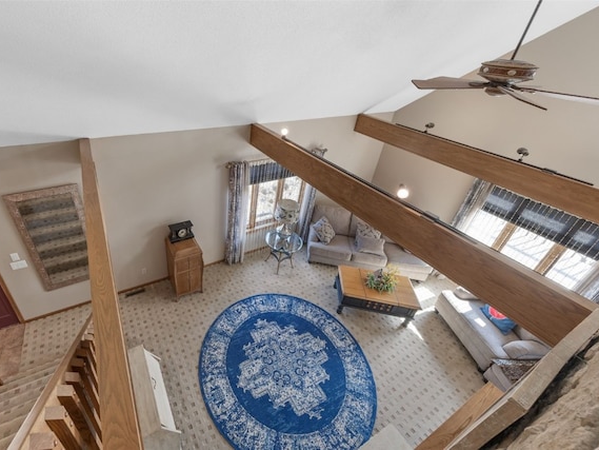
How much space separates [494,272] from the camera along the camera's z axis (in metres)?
1.74

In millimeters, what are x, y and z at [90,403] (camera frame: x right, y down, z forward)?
(-1414, 1203, 1927)

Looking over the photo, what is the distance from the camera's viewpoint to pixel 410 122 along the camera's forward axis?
5966 millimetres

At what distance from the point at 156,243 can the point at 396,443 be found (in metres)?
4.01

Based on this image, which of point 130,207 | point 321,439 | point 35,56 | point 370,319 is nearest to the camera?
point 35,56

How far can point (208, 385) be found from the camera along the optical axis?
3552mm

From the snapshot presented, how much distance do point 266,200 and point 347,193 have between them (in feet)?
10.8

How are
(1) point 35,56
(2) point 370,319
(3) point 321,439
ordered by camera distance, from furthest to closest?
(2) point 370,319 → (3) point 321,439 → (1) point 35,56

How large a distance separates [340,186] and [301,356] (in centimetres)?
272

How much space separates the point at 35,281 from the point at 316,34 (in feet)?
14.5

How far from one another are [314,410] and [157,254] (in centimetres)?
323

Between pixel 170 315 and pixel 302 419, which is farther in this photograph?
pixel 170 315

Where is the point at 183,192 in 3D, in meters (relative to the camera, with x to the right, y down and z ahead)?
(-1.74, -0.49, 4.26)

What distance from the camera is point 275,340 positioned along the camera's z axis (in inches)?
165

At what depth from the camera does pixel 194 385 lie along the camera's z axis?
3.54 meters

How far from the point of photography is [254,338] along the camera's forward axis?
4177mm

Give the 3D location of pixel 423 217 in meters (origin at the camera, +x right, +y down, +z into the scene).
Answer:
(0.91, -0.05, 2.05)

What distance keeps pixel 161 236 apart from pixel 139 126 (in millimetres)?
1756

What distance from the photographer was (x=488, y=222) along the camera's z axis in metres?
5.16

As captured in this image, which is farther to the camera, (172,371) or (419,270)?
(419,270)

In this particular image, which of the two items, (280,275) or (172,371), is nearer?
(172,371)

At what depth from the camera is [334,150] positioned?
228 inches

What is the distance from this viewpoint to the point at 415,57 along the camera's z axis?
3.36m
